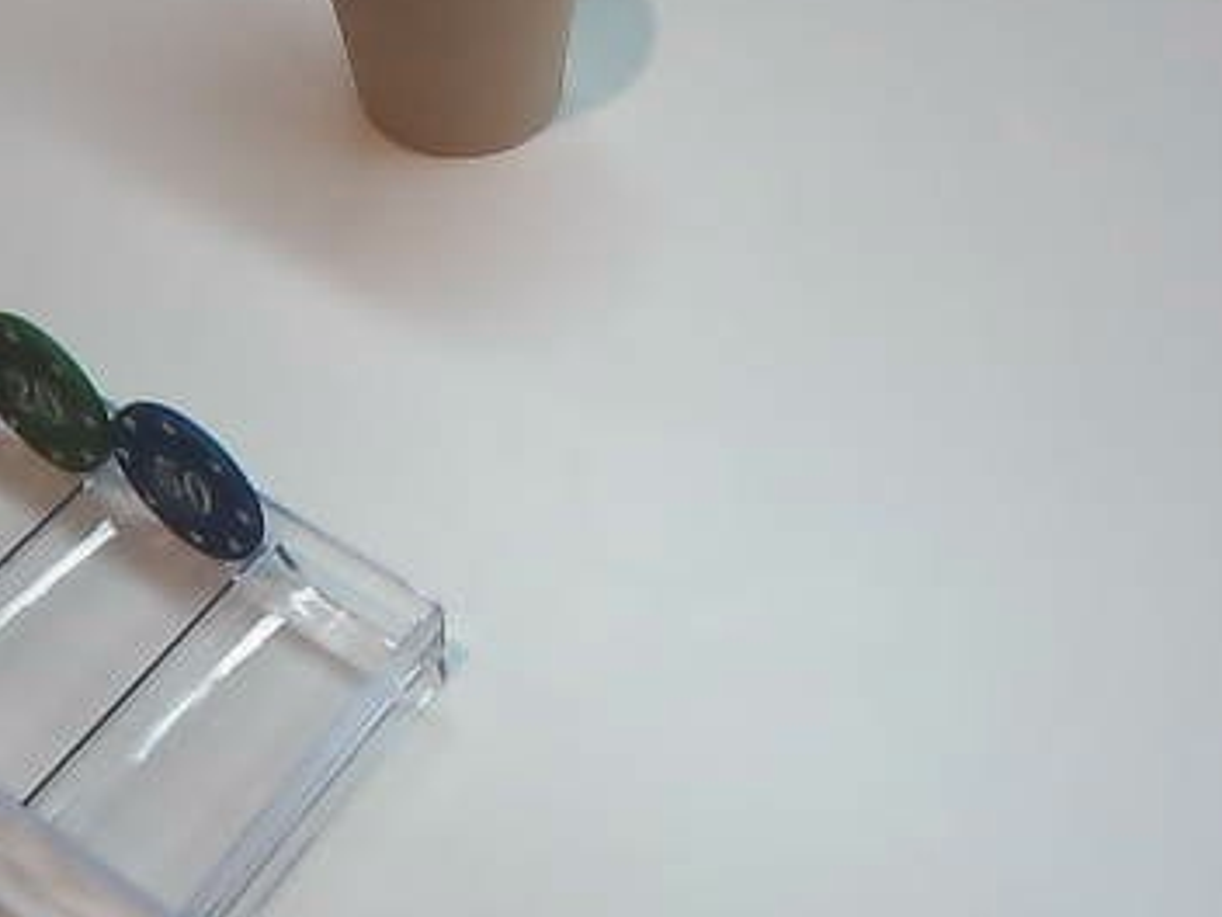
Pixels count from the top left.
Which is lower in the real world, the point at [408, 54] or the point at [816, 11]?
the point at [816, 11]
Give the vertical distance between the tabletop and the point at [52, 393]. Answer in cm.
2.7 centimetres
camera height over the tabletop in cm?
28.0 centimetres
